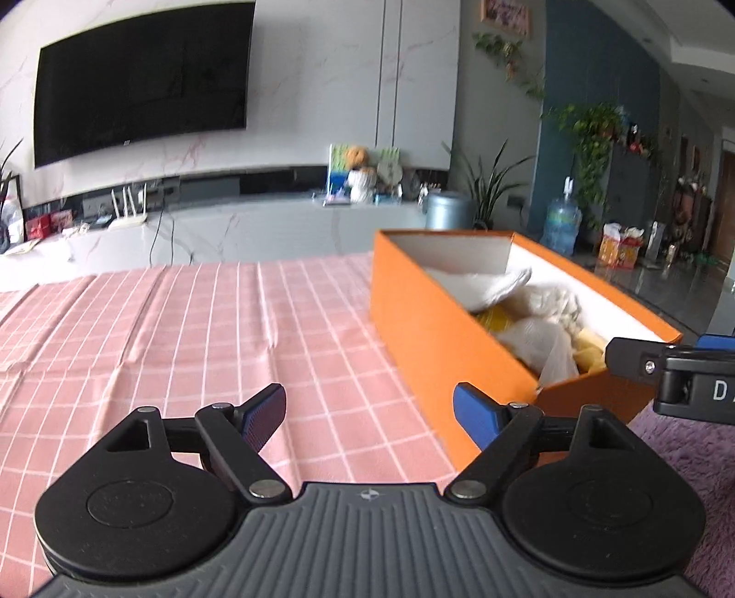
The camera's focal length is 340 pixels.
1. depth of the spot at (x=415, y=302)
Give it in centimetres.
30.7 centimetres
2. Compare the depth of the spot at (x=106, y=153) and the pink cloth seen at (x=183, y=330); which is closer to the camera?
The pink cloth seen at (x=183, y=330)
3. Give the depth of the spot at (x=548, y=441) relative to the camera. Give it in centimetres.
8.6 centimetres
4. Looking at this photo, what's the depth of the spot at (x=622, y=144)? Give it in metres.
2.086 metres
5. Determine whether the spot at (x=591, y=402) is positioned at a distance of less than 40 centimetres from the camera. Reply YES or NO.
YES
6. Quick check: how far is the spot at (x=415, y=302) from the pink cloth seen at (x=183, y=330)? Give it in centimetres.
29.6 centimetres
